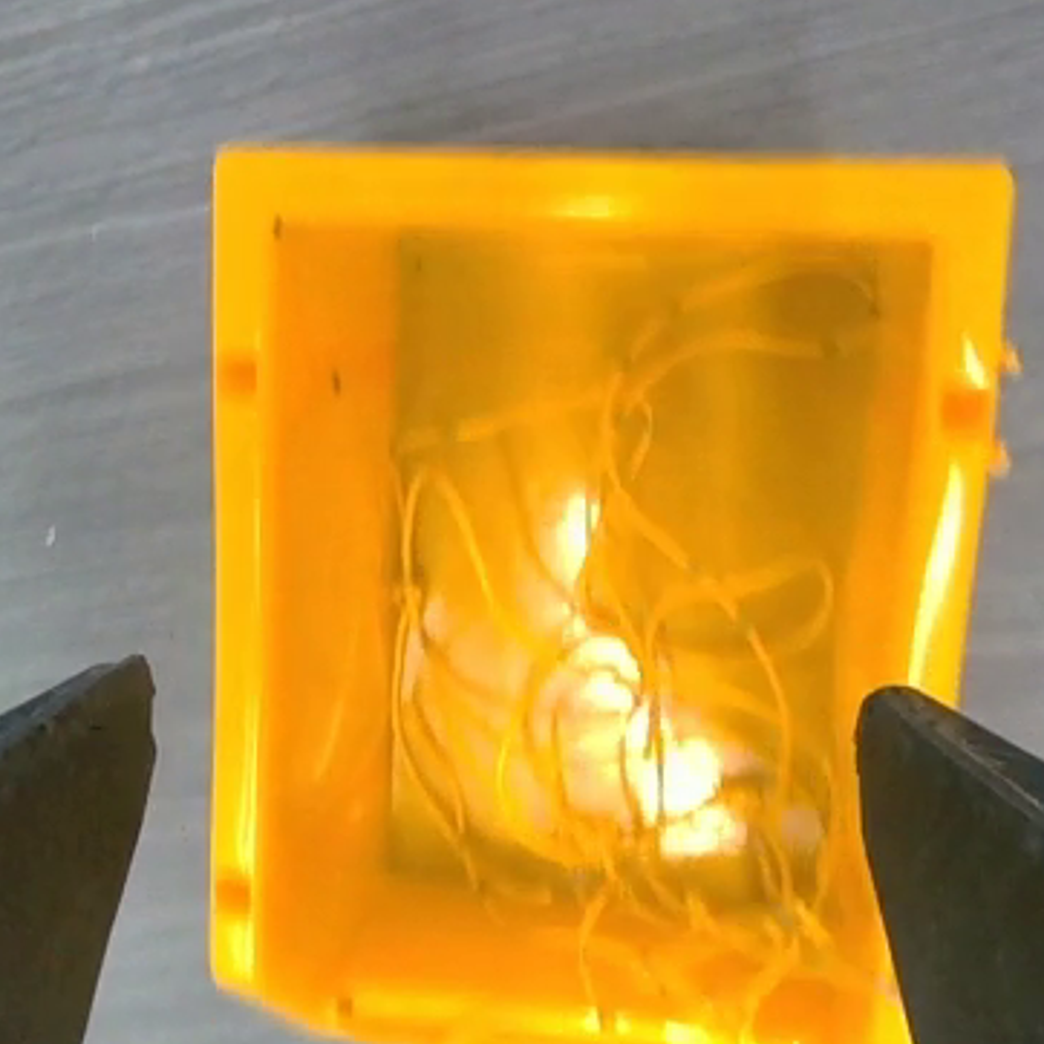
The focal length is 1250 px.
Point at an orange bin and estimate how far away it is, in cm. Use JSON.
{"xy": [604, 396], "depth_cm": 26.4}
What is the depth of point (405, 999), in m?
0.252
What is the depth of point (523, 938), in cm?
27.2
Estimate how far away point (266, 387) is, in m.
0.197
